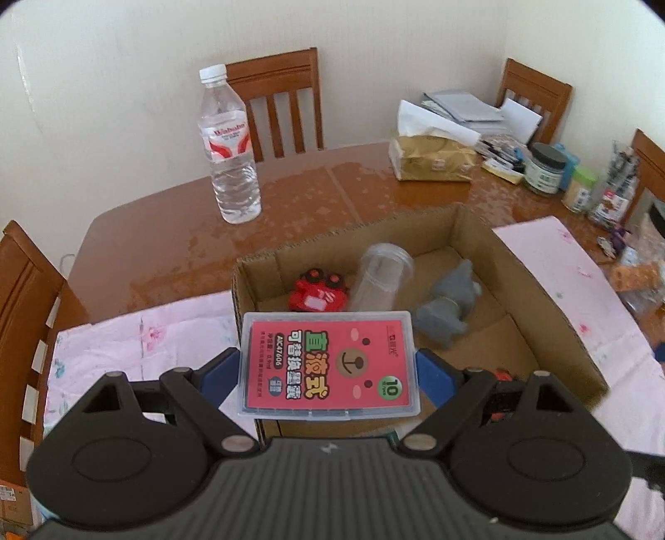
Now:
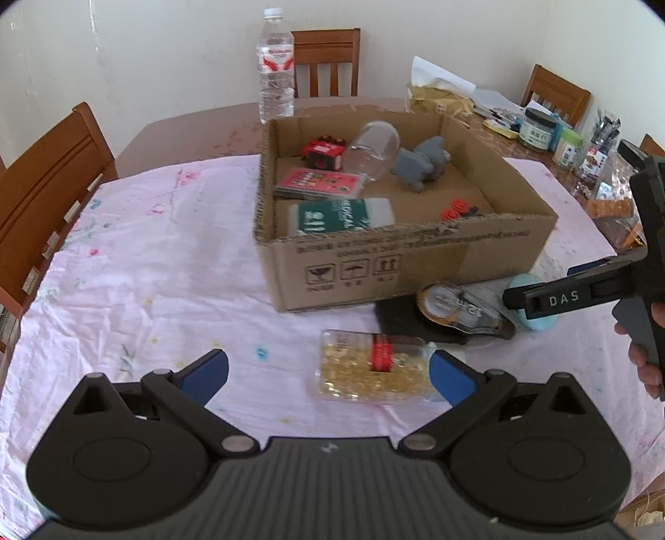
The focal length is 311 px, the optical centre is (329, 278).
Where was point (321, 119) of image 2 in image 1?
[305, 248]
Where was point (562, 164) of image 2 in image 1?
[575, 209]
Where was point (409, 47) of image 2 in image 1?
[367, 59]
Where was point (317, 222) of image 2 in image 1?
hidden
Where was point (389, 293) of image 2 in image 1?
hidden
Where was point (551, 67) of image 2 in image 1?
[525, 60]
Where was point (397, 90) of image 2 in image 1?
[362, 113]
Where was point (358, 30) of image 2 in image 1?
[314, 50]
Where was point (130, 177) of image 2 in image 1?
[88, 328]
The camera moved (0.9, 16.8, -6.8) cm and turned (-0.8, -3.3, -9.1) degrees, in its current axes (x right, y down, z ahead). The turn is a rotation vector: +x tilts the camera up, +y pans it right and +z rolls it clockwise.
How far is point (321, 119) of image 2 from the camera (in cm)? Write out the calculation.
Same point in image 1: (305, 248)
Lens distortion: too large to triangulate
Depth by eye: about 35.5 cm
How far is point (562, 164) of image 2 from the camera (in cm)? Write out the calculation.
Same point in image 1: (575, 209)
Lens distortion: too large to triangulate
Depth by eye: about 44.9 cm
